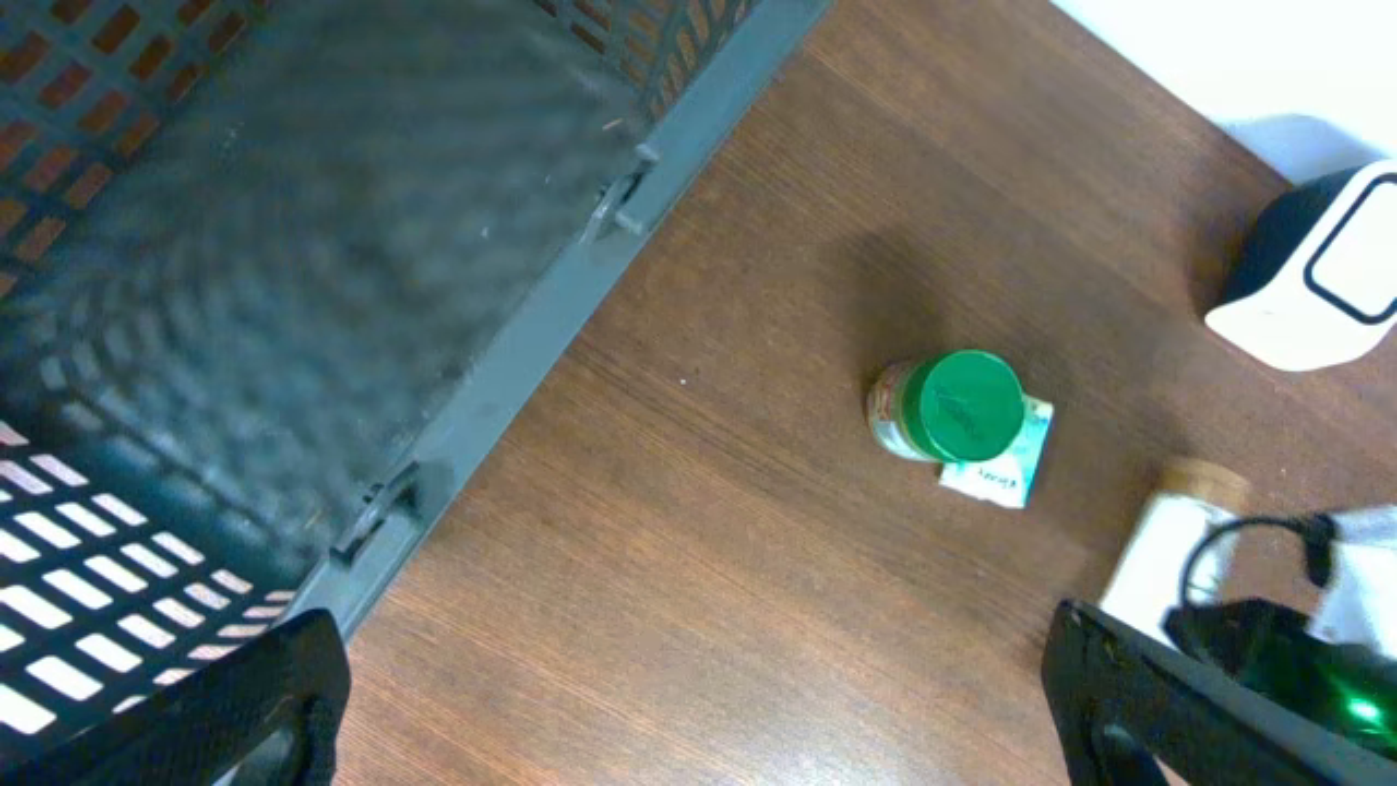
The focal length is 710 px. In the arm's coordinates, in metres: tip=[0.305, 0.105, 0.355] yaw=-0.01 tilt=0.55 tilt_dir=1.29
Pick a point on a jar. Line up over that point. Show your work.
Jar: at (948, 411)
Spot straight below the gripper: (608, 485)
Error right in the image ≈ 0.190 m
Error up in the image ≈ 0.047 m
Image right, in the arm's axes = (cos(yaw), sin(yaw)) = (cos(-0.01), sin(-0.01)) = (1.000, -0.010)
Image up, in the arm's axes = (-sin(yaw), cos(yaw)) = (0.010, 1.000)
Move = error right × image right + error up × image up = 0.190 × (1.000, -0.010) + 0.047 × (0.010, 1.000) = (0.190, 0.045) m
Target = tip + move = (0.305, 0.105) + (0.190, 0.045) = (0.495, 0.150) m
Length of the move = √(0.190² + 0.045²) = 0.195 m
Already lined up (within 0.02 m)? 0.195 ≥ 0.02, so no
